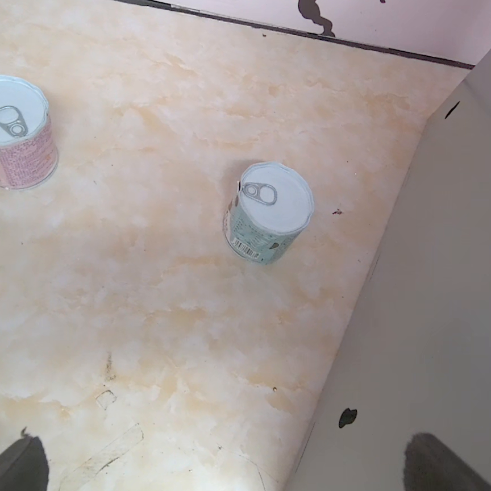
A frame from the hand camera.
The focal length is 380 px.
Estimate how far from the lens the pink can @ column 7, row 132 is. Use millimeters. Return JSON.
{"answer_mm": 319}
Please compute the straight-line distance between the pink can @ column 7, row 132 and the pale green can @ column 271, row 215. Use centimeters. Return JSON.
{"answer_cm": 23.5}
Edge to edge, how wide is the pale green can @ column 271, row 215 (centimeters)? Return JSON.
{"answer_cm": 6.9}
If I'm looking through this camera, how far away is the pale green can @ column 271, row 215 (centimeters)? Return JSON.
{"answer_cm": 34.7}
